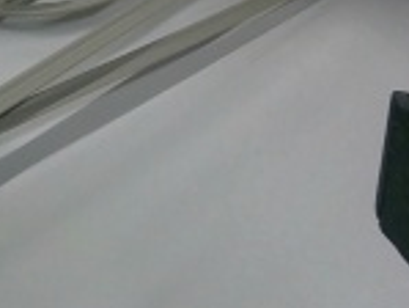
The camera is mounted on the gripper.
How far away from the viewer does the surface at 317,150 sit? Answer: It's roughly 269 mm from the lens.
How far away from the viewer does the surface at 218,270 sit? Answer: It's roughly 222 mm from the lens.
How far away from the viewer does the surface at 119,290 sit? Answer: It's roughly 210 mm from the lens.
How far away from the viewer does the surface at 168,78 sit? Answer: It's roughly 286 mm from the lens.
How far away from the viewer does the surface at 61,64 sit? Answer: It's roughly 270 mm from the lens.
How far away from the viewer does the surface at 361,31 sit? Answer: It's roughly 334 mm from the lens.
